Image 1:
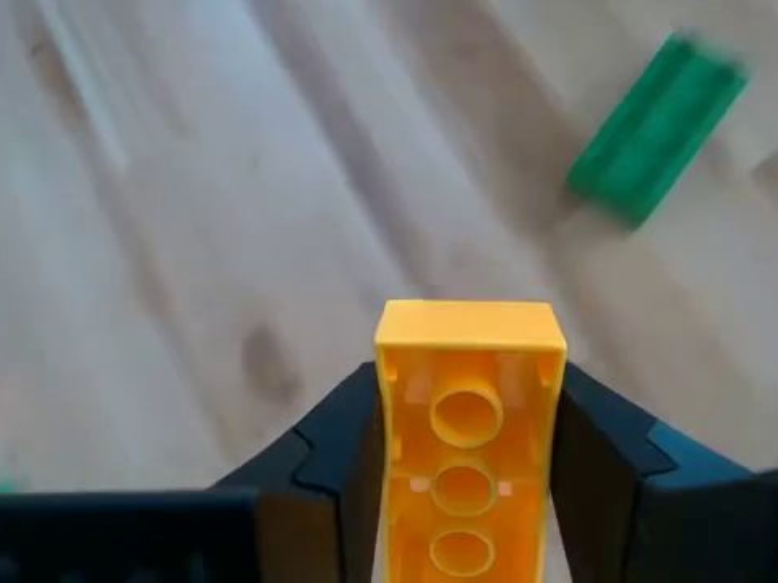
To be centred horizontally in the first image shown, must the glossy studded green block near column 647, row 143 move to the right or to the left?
left
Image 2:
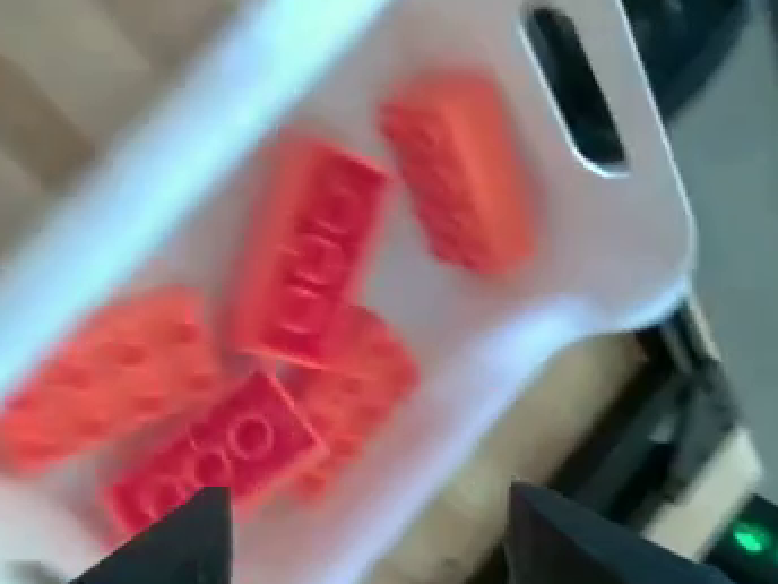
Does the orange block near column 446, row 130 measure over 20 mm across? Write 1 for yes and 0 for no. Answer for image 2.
1
